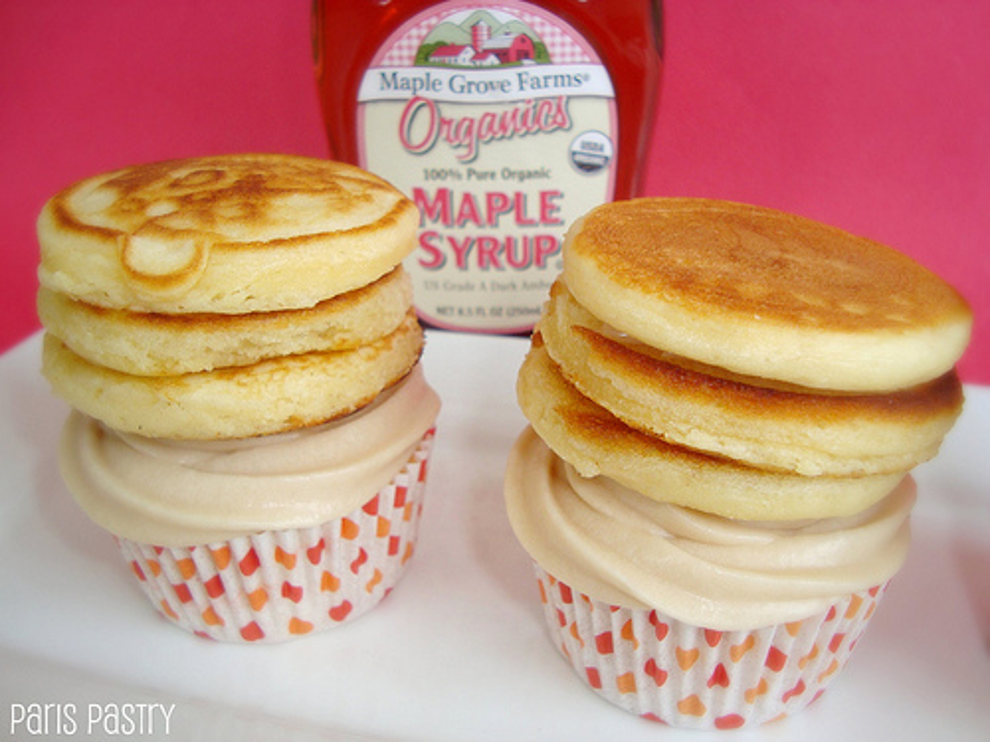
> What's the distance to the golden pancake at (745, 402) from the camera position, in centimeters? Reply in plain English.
The camera is separated from the golden pancake at (745, 402) by 26.8 cm.
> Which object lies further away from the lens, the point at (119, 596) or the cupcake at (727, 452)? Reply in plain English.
Out of the point at (119, 596) and the cupcake at (727, 452), the one further from the camera is the point at (119, 596).
